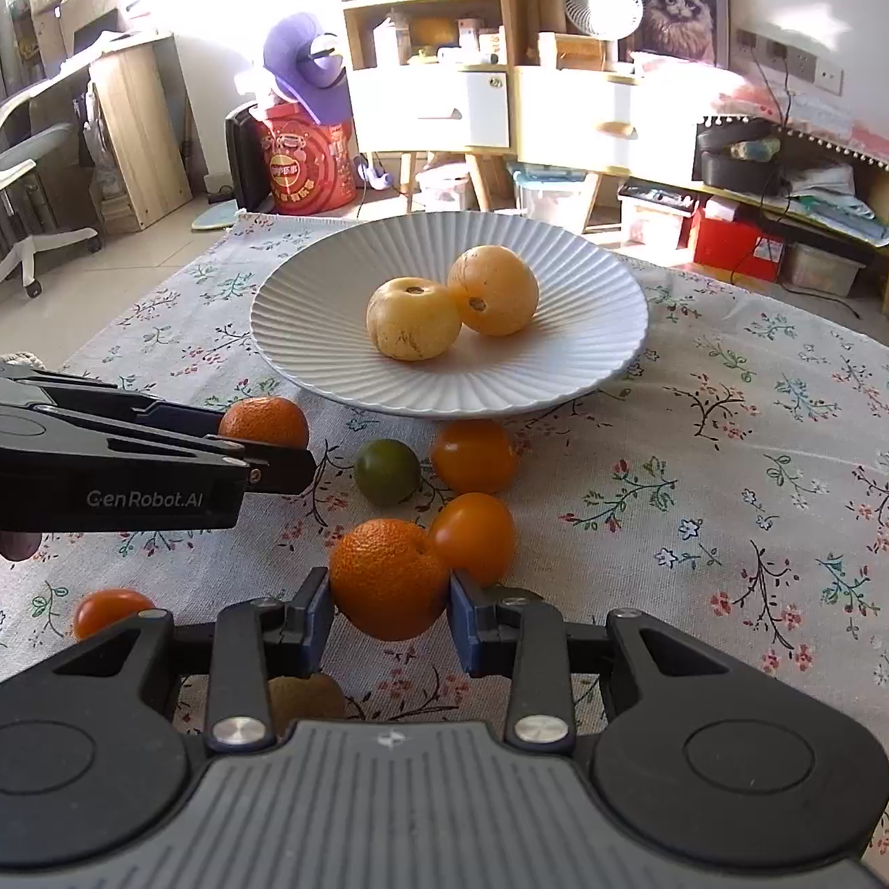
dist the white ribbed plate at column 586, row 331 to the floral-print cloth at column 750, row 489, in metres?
0.113
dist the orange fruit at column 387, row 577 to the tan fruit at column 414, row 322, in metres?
0.153
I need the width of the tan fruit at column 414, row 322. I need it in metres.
0.047
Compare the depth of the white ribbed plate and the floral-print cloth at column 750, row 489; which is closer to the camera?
floral-print cloth
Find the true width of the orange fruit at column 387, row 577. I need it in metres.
0.029
